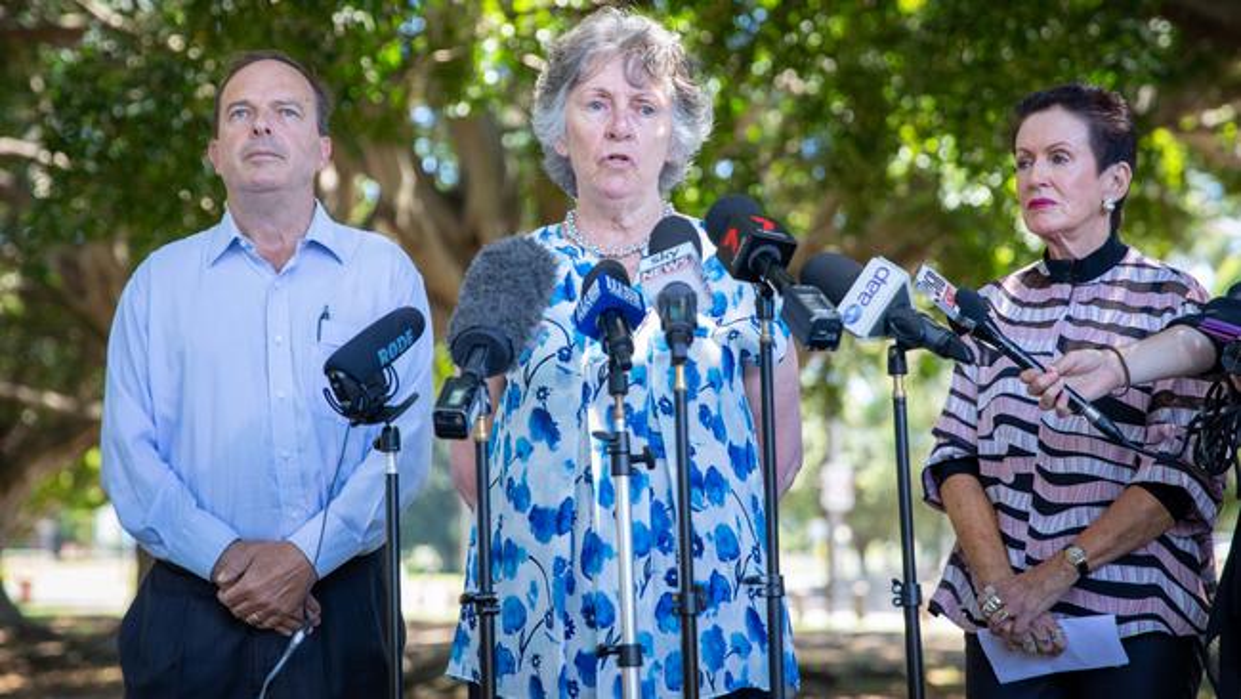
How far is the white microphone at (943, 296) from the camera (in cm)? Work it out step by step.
Edges: (917, 270), (973, 323)
True size across the view ≈ 16.0 cm
Size in the image = sqrt((973 - 917)^2 + (323 - 270)^2) = 77 px
Focal length ≈ 1650 px
Distance from the camera = focal length * true size / size in the image = 1650 * 16.0 / 77 = 342.9 cm
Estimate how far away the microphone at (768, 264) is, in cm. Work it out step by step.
Edges: (711, 206), (841, 338)
True size across the view ≈ 38.6 cm
Size in the image = sqrt((841 - 711)^2 + (338 - 206)^2) = 185 px
Distance from the camera = focal length * true size / size in the image = 1650 * 38.6 / 185 = 344.3 cm
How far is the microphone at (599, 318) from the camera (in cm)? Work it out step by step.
Edges: (602, 260), (628, 369)
True size across the view ≈ 22.7 cm
Size in the image = sqrt((628 - 602)^2 + (369 - 260)^2) = 112 px
Distance from the camera = focal length * true size / size in the image = 1650 * 22.7 / 112 = 334.4 cm
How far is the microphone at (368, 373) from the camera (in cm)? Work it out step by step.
Edges: (387, 312), (387, 423)
True size across the view ≈ 22.9 cm
Size in the image = 423 - 312 = 111 px
Distance from the camera = focal length * true size / size in the image = 1650 * 22.9 / 111 = 340.4 cm
